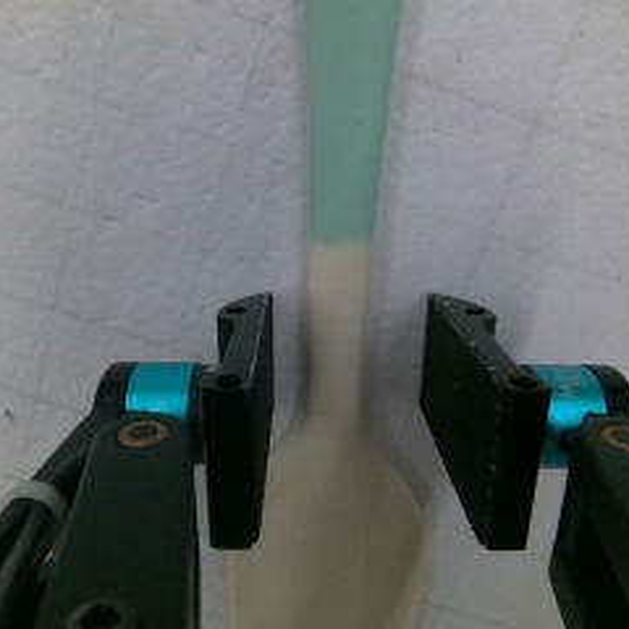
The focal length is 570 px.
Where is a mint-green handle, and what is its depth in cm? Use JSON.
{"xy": [347, 108], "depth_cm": 9.4}
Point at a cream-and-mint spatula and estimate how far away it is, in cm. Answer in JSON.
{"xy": [331, 570], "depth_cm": 10.5}
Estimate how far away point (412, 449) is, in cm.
11.3
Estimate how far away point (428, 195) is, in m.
0.099
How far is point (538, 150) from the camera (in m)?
0.096
